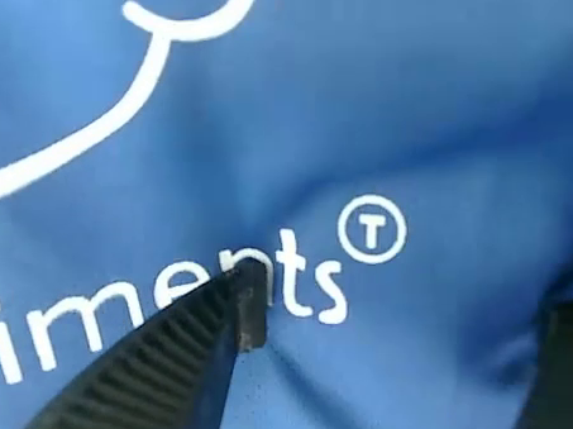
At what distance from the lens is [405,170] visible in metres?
0.112

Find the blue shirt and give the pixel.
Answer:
[396, 68]

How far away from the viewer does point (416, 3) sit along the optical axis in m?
0.100

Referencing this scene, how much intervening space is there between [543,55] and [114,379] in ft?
0.300

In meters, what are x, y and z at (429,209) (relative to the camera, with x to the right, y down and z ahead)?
(0.029, -0.001, 0.114)

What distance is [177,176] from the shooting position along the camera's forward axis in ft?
0.400

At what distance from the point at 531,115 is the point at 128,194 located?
3.29 inches

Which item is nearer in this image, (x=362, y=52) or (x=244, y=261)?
(x=362, y=52)

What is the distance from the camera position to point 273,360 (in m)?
0.132

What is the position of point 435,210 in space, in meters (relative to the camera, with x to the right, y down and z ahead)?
(0.030, -0.001, 0.113)

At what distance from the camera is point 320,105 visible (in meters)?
0.110

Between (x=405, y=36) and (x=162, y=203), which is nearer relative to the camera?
(x=405, y=36)

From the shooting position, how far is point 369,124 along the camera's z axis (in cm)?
10.9

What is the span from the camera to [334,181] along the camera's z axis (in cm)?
11.6

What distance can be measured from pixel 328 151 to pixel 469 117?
0.028 metres

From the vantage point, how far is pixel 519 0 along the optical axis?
96 millimetres

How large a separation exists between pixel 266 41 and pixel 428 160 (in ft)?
0.128
